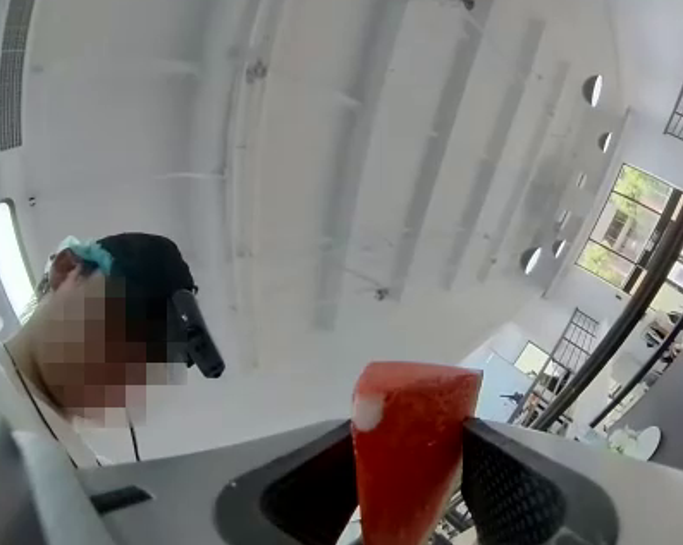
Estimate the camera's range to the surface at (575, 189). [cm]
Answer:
466.9 centimeters
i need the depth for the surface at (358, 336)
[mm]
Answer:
3833 millimeters
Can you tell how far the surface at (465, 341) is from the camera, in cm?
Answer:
422.6 centimeters
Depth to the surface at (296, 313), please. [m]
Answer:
3.098 meters
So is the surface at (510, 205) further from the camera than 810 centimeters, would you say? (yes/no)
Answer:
No
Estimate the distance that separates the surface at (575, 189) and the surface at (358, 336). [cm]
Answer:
625.9 centimeters
